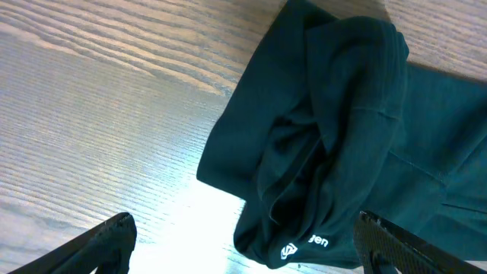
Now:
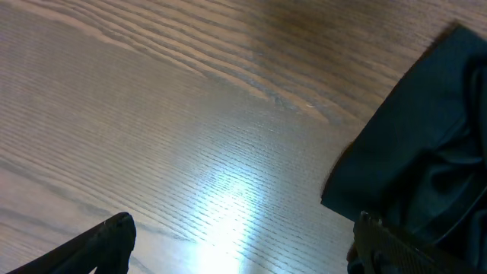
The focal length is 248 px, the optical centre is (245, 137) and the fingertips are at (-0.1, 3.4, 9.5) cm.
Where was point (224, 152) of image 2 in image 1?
[180, 150]
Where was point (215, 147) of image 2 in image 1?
[171, 146]
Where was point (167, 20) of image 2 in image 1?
[107, 21]
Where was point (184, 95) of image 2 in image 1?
[134, 96]
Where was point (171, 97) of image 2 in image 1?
[121, 99]
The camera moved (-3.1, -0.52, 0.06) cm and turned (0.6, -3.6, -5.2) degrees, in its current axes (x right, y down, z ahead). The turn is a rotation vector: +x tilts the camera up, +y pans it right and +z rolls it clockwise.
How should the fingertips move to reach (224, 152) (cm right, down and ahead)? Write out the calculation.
Same point in image 1: (180, 150)
Lens distortion: small
Without the rotation = (180, 150) rotated by (-0.6, 3.6, 5.2) degrees = (195, 147)
Disparity in x = 195 - 224 = -29 px
Pixels from centre = 195 - 245 = -50 px
Depth = (focal length * move right - pixels from centre * move ahead) / disparity = (248 * (-3.1) - (-50) * 0.06) / (-29) = (-768.8 - (-3)) / (-29) = -765.8 / (-29) = 26.4 cm
Right of the camera = (x - centre x) * depth / focal length = (224 - 245) * 26.4 / 248 = -2.2 cm
Down from the camera = (y - centre y) * depth / focal length = (152 - 137) * 26.4 / 248 = 1.6 cm
Offset = (right, down, depth) - fingertips = (-2.2, 1.6, 26.4) - (-0.1, 3.4, 9.5) = (-2.1, -1.8, 16.9) cm
Between the fingers? no
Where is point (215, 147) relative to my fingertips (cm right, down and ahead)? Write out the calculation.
Same point in image 1: (171, 146)
Lens distortion: small
Without the rotation = (171, 146) rotated by (-0.6, 3.6, 5.2) degrees = (187, 142)
Disparity in x = 187 - 215 = -28 px
Pixels from centre = 187 - 245 = -58 px
Depth = (focal length * move right - pixels from centre * move ahead) / disparity = (248 * (-3.1) - (-58) * 0.06) / (-28) = (-768.8 - (-3.48)) / (-28) = -765.32 / (-28) = 27.3 cm
Right of the camera = (x - centre x) * depth / focal length = (215 - 245) * 27.3 / 248 = -3.3 cm
Down from the camera = (y - centre y) * depth / focal length = (147 - 137) * 27.3 / 248 = 1.1 cm
Offset = (right, down, depth) - fingertips = (-3.3, 1.1, 27.3) - (-0.1, 3.4, 9.5) = (-3.2, -2.3, 17.8) cm
Between the fingers? no
